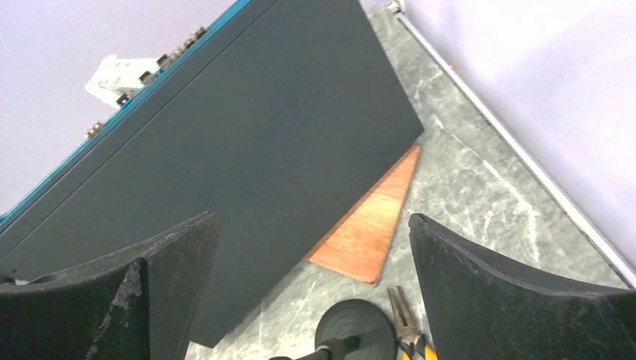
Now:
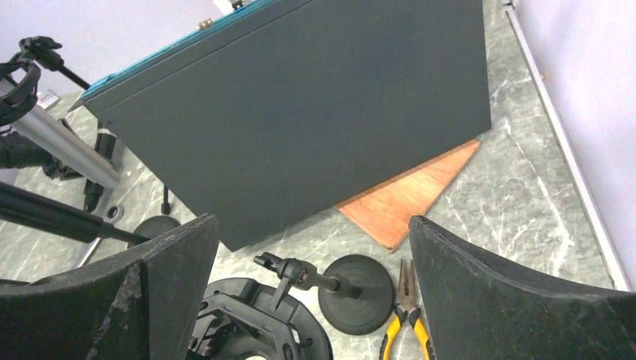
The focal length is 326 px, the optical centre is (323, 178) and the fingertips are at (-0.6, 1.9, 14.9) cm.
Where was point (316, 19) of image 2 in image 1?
[212, 88]
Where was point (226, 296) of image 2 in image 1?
out of view
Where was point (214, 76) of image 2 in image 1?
[121, 178]
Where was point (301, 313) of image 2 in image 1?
out of view
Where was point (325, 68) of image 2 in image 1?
[240, 131]
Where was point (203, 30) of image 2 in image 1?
[93, 137]
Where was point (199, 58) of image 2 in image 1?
[98, 167]
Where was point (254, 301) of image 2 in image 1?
out of view
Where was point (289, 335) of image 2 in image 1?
out of view
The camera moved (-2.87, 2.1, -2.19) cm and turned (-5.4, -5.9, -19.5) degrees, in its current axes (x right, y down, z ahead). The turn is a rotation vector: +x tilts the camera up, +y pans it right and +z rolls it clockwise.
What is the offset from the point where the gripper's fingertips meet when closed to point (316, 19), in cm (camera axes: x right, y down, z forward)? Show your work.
In image 1: (212, 88)
Lens distortion: small
Without the rotation = (212, 88) rotated by (5.4, 5.9, 19.5) degrees = (286, 30)
Shift in x = 286 - 316 = -30 px
Pixels from centre = 286 - 323 = -37 px
Depth = (focal length * move right - pixels from centre * move ahead) / shift = (326 * (-2.87) - (-37) * (-2.19)) / (-30) = (-935.62 - 81.03) / (-30) = -1016.65 / (-30) = 33.9 cm
Right of the camera = (x - centre x) * depth / focal length = (316 - 323) * 33.9 / 326 = -0.7 cm
Down from the camera = (y - centre y) * depth / focal length = (19 - 178) * 33.9 / 326 = -16.5 cm
Offset = (right, down, depth) - fingertips = (-0.7, -16.5, 33.9) - (-0.6, 1.9, 14.9) = (-0.1, -18.4, 19.0) cm
Would closing now pinch that exact spot? no
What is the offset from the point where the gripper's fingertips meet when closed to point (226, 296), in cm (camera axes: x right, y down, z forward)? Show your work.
In image 1: out of view, so can't triangulate
Depth ≈ 20.2 cm
Right of the camera = (x - centre x) * depth / focal length = (226 - 323) * 20.2 / 326 = -6.0 cm
Down from the camera = (y - centre y) * depth / focal length = (296 - 178) * 20.2 / 326 = 7.3 cm
Offset = (right, down, depth) - fingertips = (-6.0, 7.3, 20.2) - (-0.6, 1.9, 14.9) = (-5.4, 5.4, 5.3) cm
Would closing now pinch that exact spot? no
